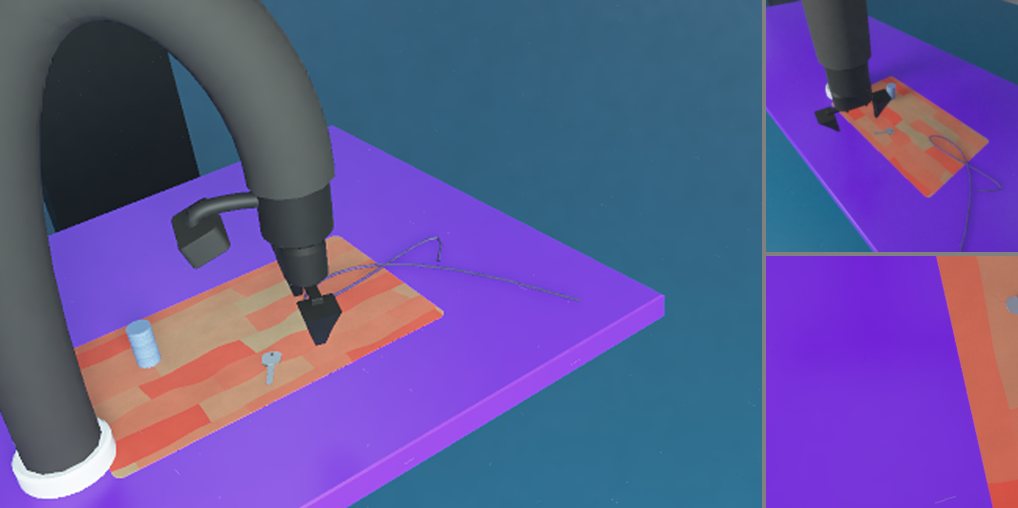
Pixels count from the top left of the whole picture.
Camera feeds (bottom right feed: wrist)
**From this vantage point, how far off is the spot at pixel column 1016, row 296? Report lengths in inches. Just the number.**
7.9

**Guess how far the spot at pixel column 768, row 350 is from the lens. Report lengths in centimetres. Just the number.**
20.4

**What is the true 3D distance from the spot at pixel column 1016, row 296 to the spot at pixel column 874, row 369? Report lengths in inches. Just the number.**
2.6

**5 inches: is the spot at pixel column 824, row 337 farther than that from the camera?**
yes

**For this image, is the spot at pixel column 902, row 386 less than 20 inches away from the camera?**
yes

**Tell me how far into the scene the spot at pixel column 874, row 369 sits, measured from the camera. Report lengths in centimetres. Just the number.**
20.8

